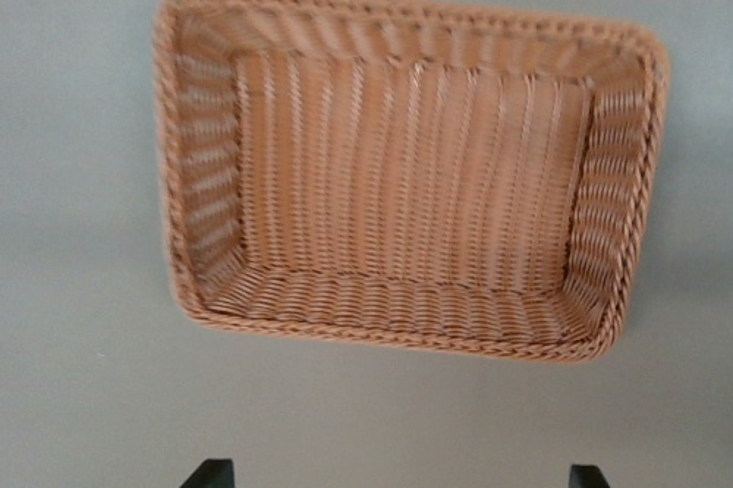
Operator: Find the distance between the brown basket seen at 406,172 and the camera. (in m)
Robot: Its depth is about 0.456 metres.
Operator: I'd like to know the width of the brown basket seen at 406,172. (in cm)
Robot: 24.4 centimetres
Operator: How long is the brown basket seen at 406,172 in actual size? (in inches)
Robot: It comes to about 13.6 inches.
